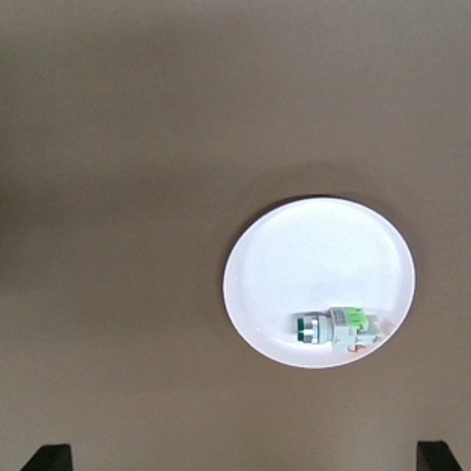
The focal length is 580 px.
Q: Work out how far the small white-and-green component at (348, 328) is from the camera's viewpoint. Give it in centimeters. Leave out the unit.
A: 57.4
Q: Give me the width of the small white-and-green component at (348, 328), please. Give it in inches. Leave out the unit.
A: 1.6
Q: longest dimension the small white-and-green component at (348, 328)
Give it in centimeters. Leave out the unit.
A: 8.2
